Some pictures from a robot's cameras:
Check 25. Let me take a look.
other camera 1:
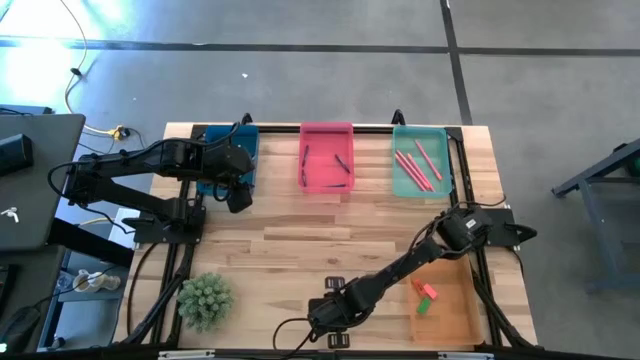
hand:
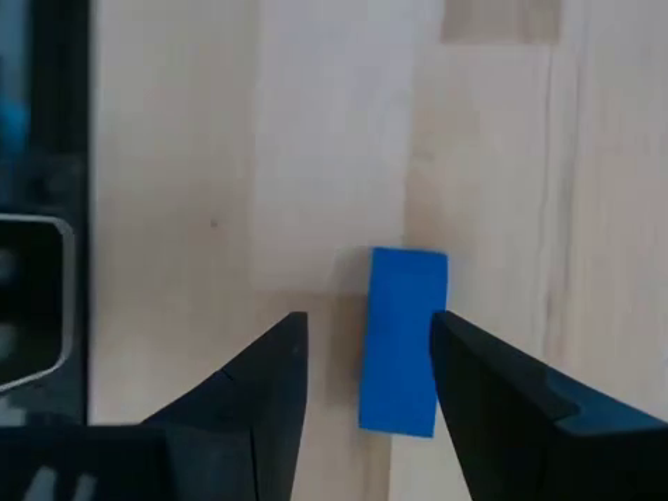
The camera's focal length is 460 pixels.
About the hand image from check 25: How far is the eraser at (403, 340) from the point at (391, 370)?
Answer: 0.9 centimeters.
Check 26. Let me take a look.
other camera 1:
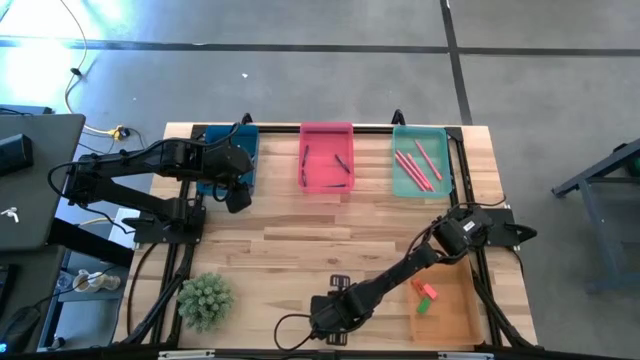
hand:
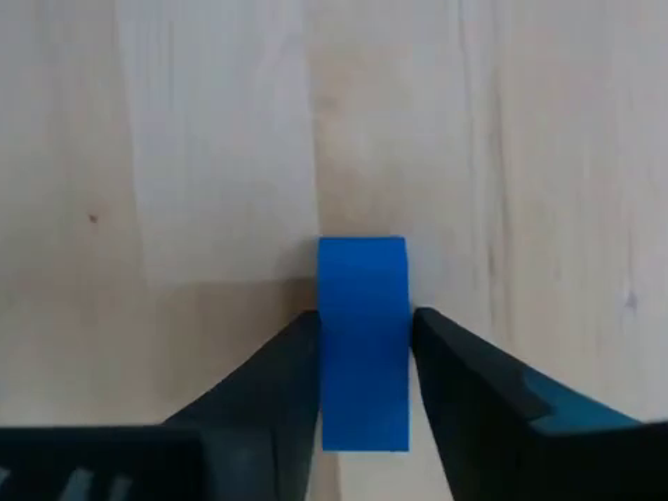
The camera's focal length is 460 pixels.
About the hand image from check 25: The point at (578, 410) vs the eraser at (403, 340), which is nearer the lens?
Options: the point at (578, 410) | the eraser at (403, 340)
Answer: the point at (578, 410)
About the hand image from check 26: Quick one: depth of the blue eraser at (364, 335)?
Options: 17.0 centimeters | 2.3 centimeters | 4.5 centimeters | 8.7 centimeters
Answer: 8.7 centimeters
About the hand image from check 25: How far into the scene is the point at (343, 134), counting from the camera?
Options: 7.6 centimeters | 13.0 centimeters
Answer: 13.0 centimeters
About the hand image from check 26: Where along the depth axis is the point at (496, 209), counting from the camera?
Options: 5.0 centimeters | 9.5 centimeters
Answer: 9.5 centimeters
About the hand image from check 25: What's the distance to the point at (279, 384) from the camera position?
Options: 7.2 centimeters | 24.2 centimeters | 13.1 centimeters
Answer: 7.2 centimeters
